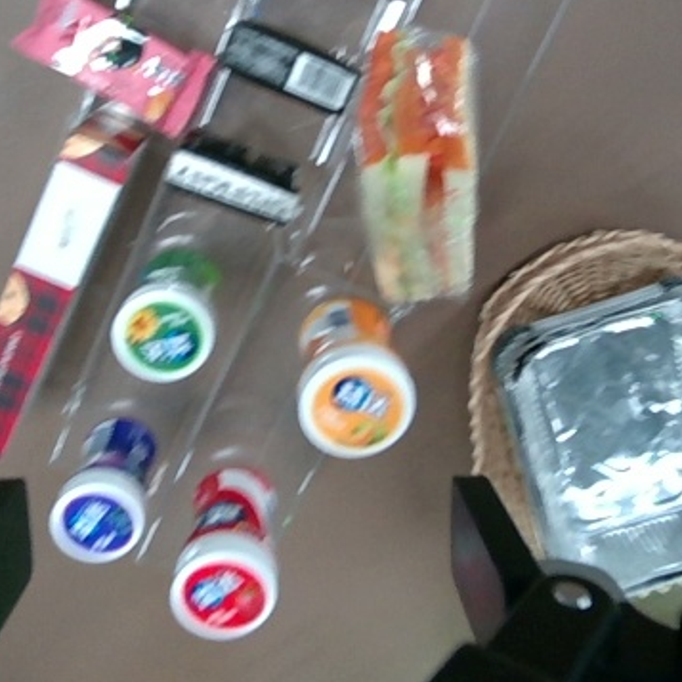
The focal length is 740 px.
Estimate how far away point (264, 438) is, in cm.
60.7
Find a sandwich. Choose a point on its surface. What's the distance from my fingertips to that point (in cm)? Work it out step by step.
Where the fingertips would meet: at (246, 485), depth ≈ 15.5 cm
Sandwich: at (423, 165), depth ≈ 29.8 cm
Forward = object depth - fingertip depth = 29.8 - 15.5 = 14.3 cm
Right of the fingertips ≈ 6.2 cm
Down from the fingertips ≈ -8.0 cm
Straight-line distance = √(forward² + right² + down²) = √(14.3² + 6.2² + (-8.0)²) = 17.5 cm
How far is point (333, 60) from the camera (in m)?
0.40
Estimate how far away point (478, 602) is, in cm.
11.8
